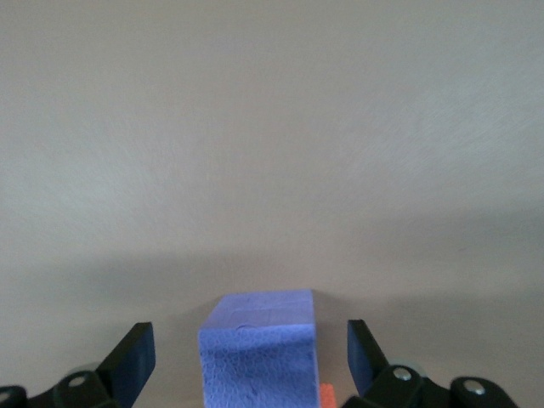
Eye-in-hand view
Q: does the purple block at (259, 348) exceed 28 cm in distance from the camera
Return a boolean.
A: false
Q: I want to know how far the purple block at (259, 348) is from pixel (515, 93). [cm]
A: 21.4 cm
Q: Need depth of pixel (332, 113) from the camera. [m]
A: 0.213 m
